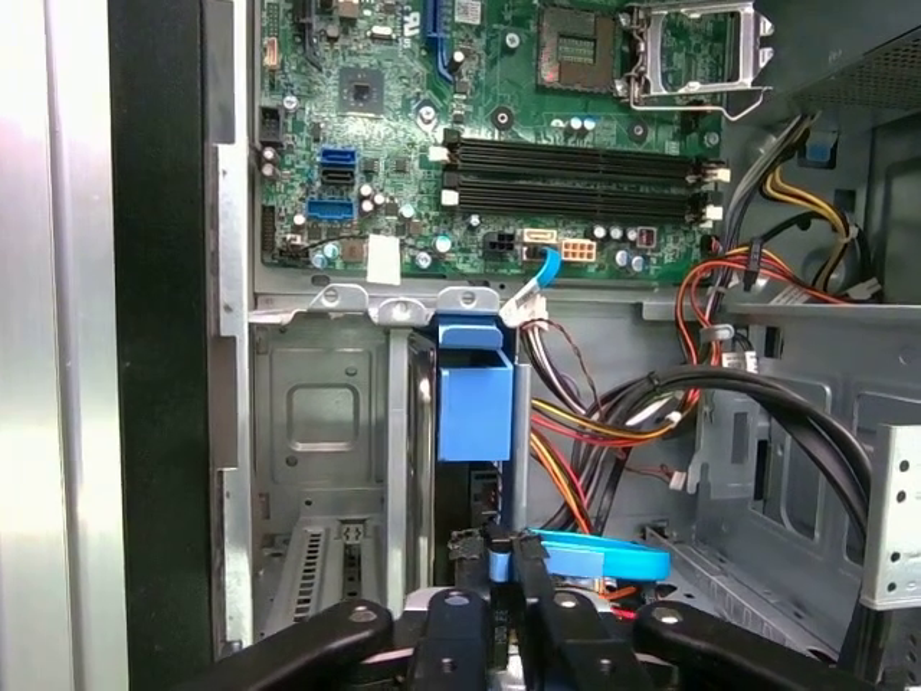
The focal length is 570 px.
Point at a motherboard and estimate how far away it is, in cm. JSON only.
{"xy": [465, 130], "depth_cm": 29.3}
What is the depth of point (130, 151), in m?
0.12
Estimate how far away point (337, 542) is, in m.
0.28
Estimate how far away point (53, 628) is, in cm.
12.9
